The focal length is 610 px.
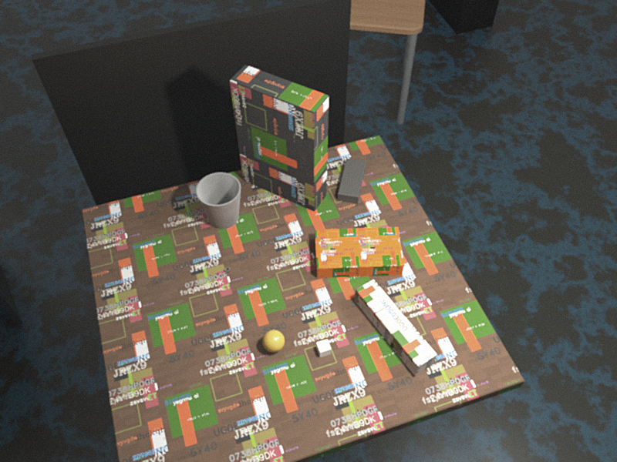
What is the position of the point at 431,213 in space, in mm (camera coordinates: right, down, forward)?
(455, -64, 2250)

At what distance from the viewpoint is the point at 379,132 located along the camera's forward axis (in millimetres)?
2516

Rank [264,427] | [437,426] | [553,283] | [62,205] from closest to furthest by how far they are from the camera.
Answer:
[264,427], [437,426], [553,283], [62,205]

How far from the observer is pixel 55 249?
2162 millimetres

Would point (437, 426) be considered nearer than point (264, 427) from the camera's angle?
No

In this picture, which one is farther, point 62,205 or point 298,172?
point 62,205

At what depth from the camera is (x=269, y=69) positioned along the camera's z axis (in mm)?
1502

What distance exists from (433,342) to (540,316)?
101.1 cm

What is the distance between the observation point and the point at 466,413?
5.872 ft

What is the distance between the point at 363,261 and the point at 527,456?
93.0 cm

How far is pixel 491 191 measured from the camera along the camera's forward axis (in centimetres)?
231.4

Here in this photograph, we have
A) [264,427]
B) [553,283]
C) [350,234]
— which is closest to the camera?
[264,427]

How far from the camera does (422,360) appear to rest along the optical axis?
1.055m

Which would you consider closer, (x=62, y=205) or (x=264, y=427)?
(x=264, y=427)

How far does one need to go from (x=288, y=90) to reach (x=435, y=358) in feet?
1.816

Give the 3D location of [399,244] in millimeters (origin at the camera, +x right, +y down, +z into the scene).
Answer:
(182, 27, 1214)

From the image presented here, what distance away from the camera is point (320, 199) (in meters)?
1.313

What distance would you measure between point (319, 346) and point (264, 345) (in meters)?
0.099

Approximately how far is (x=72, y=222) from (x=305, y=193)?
4.221ft

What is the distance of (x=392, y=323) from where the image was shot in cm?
110.0

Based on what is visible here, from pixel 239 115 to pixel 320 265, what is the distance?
33.8 centimetres

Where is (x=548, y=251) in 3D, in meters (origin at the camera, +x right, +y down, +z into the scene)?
(0.846, 0.072, 2.142)

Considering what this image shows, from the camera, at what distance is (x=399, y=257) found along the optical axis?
119.4 centimetres
